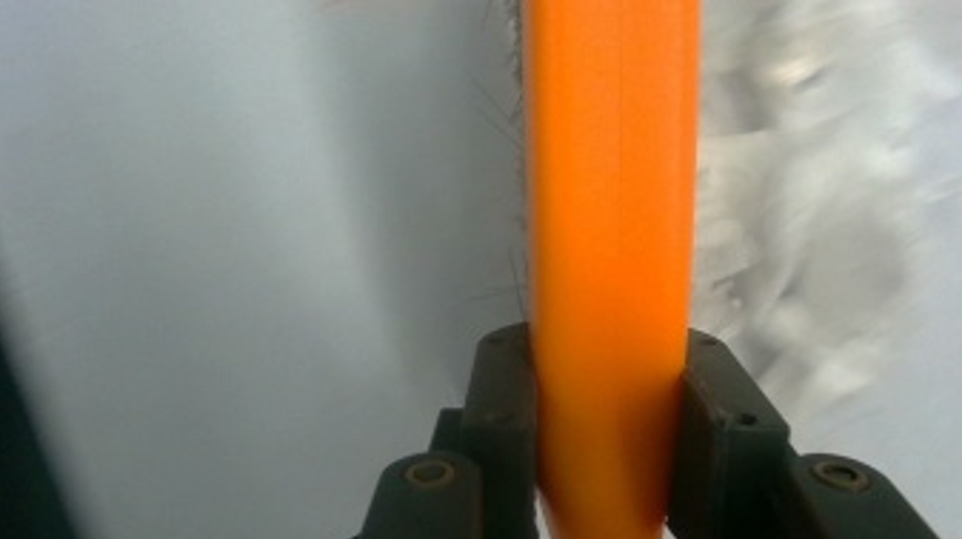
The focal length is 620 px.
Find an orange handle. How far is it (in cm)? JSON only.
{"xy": [612, 49], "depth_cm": 7.8}
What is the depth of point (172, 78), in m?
0.15
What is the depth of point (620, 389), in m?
0.09
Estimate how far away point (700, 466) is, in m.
0.08
